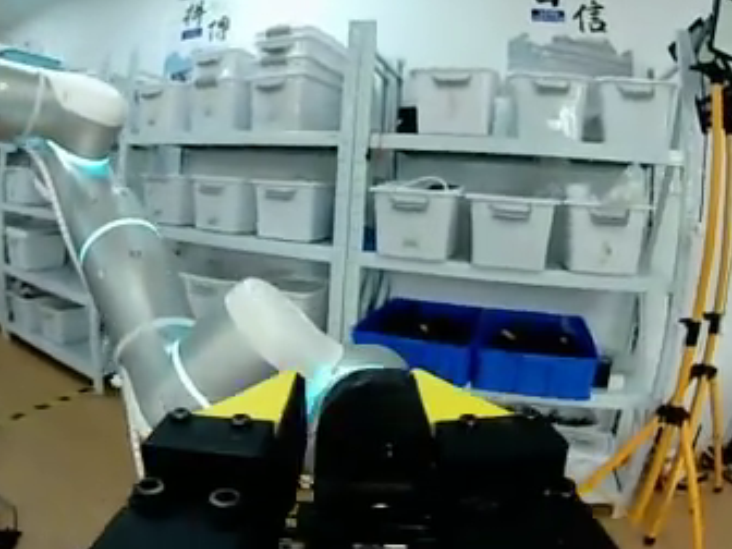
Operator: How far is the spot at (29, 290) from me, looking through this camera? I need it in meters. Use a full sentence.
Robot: Seen from the camera, the spot at (29, 290) lies at a depth of 2.543 m.
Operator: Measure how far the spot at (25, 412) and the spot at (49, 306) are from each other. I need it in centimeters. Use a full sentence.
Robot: Measured in 3D, the distance from the spot at (25, 412) to the spot at (49, 306) is 84.2 cm.
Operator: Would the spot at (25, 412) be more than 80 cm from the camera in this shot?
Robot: Yes
